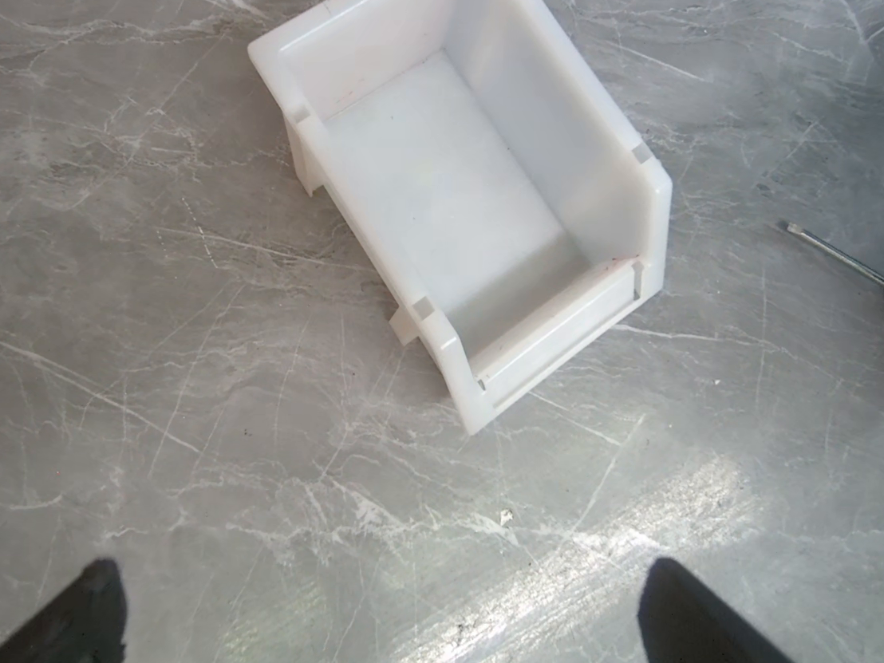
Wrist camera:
end effector approach offset of the white bin seen at [494, 179] (centimetres): 23.1
lateral correction for the white bin seen at [494, 179]: right
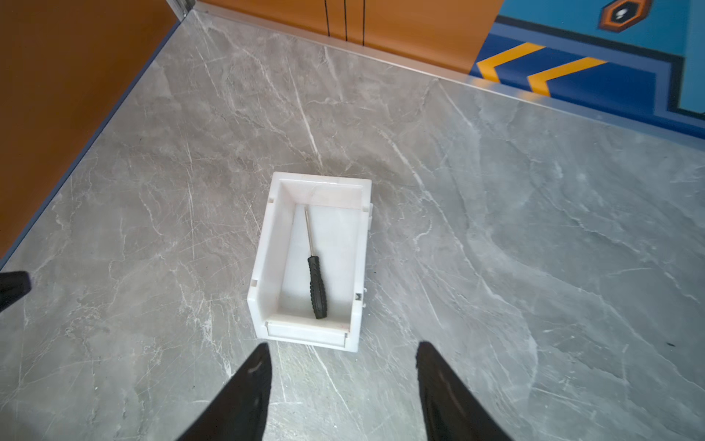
end effector approach offset of the screwdriver seen at [319, 302] (centimetres): 17.8
lateral correction for the white bin seen at [336, 198]: left
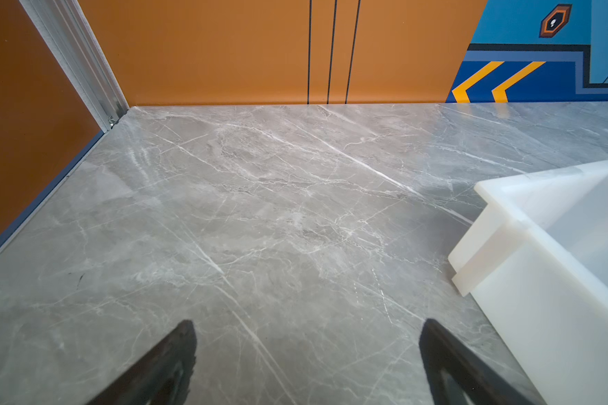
end effector approach offset of the white bin seen at [549, 259] (centimetres): 3.4
lateral correction for the white bin seen at [549, 259]: right
